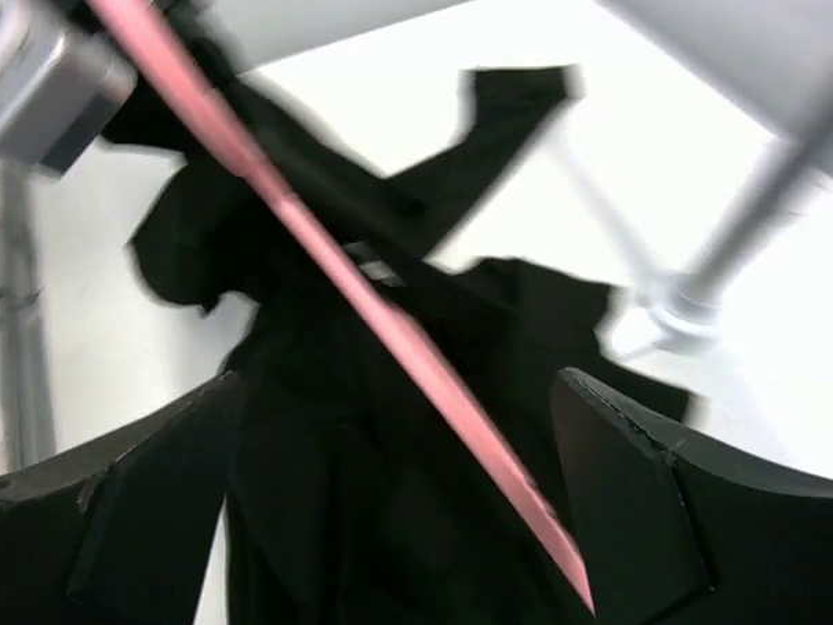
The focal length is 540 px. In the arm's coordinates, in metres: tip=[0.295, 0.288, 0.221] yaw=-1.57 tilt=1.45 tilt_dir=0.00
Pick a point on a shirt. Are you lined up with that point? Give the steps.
Shirt: at (324, 491)
Where the gripper would land if lowered straight down: (413, 539)
Gap right in the image ≈ -0.052 m
Gap up in the image ≈ 0.026 m
Image right, in the arm's axes = (cos(yaw), sin(yaw)) = (cos(-1.57), sin(-1.57)) = (0.001, -1.000)
Image up, in the arm's axes = (-sin(yaw), cos(yaw)) = (1.000, 0.001)
Move = gap right · image right + gap up · image up = -0.052 · (0.001, -1.000) + 0.026 · (1.000, 0.001) = (0.026, 0.052) m
Goal = tip + move = (0.295, 0.288) + (0.026, 0.052) = (0.321, 0.340) m
Length of the move = √(0.026² + 0.052²) = 0.058 m
Lined up (within 0.02 m)? 0.058 ≥ 0.02, so no
